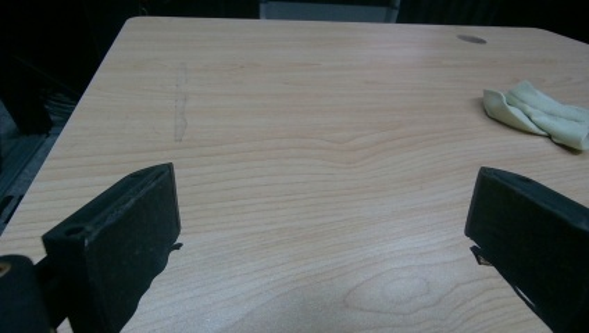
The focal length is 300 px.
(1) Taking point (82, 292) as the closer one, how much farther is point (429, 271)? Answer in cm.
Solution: approximately 9.6 centimetres
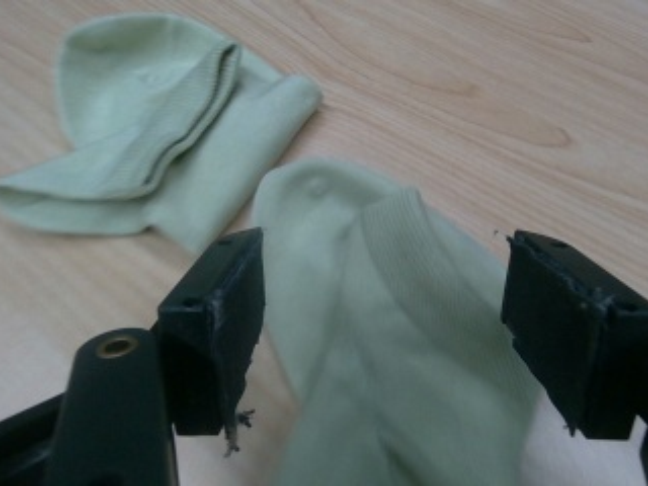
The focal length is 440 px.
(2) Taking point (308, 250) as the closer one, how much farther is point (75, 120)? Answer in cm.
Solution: approximately 4.3 centimetres
